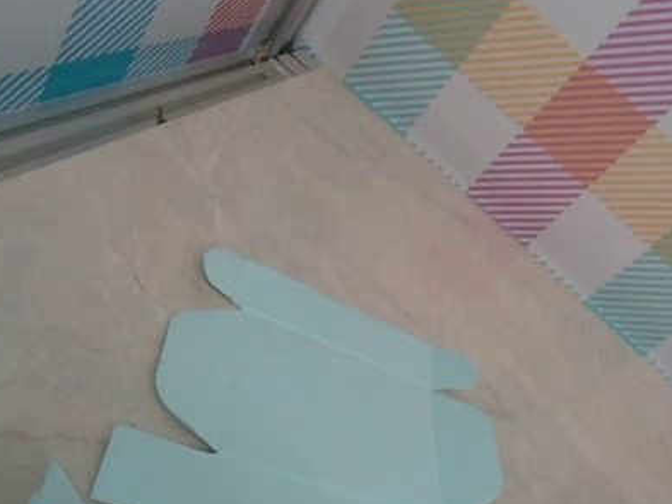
Give the depth of the spot at 158,21 relative to the camera. No need to be exact. Spell it out.
=> Twenty-two inches
Between the spot at 127,439 and the spot at 368,113, how far is it? No need to be exact. Spell it out.
=> Eighteen inches
Is it the spot at 195,281 or the spot at 368,113 that's closer to the camera?
=> The spot at 195,281
Is it more than 7.5 inches from the camera to the spot at 305,474?
=> Yes
